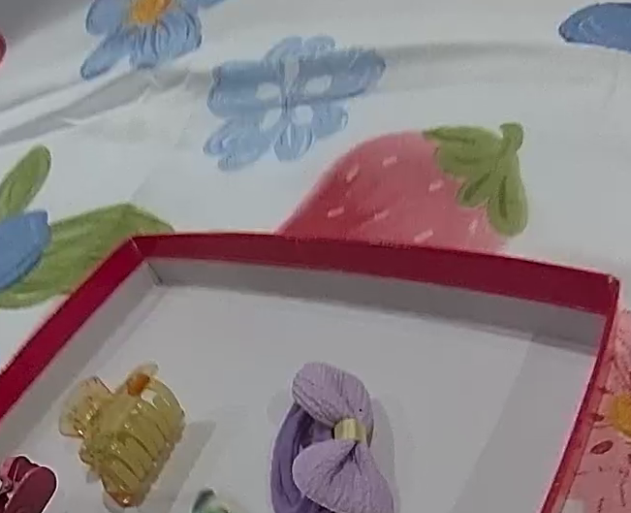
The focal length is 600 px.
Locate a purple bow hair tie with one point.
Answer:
[331,458]

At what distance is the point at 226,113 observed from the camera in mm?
359

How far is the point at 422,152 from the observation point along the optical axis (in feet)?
0.85

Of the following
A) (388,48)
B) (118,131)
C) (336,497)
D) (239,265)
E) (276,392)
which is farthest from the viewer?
(118,131)

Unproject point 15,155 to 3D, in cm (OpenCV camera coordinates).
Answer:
(-22.0, -8.9, 41.3)

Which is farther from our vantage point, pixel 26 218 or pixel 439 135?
pixel 26 218

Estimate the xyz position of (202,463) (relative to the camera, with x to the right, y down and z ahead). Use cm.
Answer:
(-3.7, 6.6, 18.3)

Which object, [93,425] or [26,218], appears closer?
[93,425]

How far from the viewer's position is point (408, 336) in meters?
0.20

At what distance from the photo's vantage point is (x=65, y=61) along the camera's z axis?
1.477ft

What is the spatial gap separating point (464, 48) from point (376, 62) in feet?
0.16

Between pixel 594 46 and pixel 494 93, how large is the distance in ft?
0.25

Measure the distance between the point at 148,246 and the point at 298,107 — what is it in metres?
0.12

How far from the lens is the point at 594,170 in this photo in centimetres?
22.1

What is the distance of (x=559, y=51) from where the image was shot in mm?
287

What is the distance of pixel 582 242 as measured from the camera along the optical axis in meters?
0.20

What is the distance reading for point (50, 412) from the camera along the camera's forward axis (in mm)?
224

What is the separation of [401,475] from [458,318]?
6.0 cm
